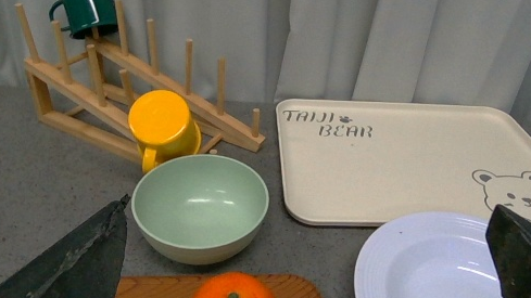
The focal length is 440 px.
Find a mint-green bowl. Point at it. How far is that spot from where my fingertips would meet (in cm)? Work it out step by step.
Where the fingertips would meet: pixel (307, 217), depth: about 10.2 cm
Mint-green bowl: pixel (200, 207), depth: about 48.9 cm
Forward = object depth - fingertip depth = 48.9 - 10.2 = 38.7 cm
Right of the fingertips: about -8.1 cm
Down from the fingertips: about 5.8 cm
Total distance = sqrt(forward^2 + right^2 + down^2) = sqrt(38.7^2 + (-8.1)^2 + 5.8^2) = 40.0 cm
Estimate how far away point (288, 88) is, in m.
0.710
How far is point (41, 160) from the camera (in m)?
0.567
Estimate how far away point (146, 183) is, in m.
0.453
